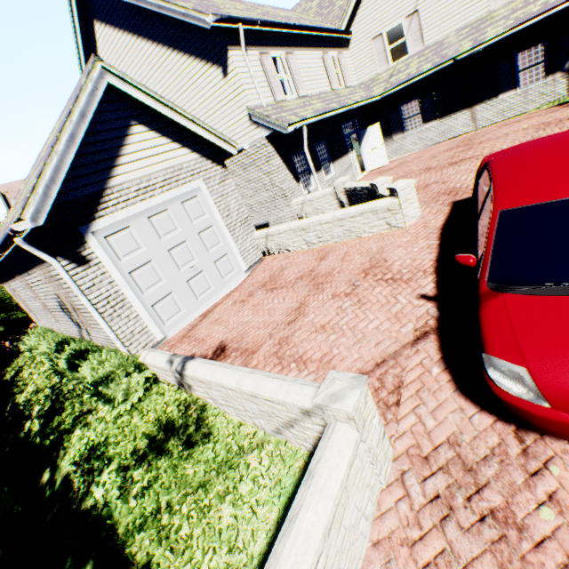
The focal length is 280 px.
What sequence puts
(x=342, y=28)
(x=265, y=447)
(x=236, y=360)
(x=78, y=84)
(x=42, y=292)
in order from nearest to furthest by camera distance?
(x=265, y=447) < (x=236, y=360) < (x=78, y=84) < (x=42, y=292) < (x=342, y=28)

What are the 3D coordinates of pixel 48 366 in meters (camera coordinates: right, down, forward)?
(-8.50, 2.96, 10.25)

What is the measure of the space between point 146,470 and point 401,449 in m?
4.02

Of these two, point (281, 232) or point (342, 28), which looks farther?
point (342, 28)

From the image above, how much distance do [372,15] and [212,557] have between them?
68.4ft

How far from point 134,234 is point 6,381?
12285mm

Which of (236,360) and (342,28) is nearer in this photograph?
(236,360)

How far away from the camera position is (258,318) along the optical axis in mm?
6730

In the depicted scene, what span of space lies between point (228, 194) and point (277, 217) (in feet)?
11.0

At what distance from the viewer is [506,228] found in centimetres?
336

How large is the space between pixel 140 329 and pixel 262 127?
7.80m

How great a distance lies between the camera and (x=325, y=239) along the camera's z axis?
8.03m

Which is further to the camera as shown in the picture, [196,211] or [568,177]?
[196,211]

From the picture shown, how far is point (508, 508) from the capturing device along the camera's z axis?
2.64 meters

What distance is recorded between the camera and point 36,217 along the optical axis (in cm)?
493

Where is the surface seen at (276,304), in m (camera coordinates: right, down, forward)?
(-0.18, 0.48, 6.86)

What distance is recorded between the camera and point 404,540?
9.22ft

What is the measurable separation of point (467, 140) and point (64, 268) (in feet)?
52.6

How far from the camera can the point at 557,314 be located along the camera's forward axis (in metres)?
2.71

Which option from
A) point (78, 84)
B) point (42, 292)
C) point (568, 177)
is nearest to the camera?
point (568, 177)

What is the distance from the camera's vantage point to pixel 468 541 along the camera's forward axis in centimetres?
260

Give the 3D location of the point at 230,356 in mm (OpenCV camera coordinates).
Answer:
(-1132, 1525, 5988)

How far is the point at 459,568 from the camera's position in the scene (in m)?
2.50
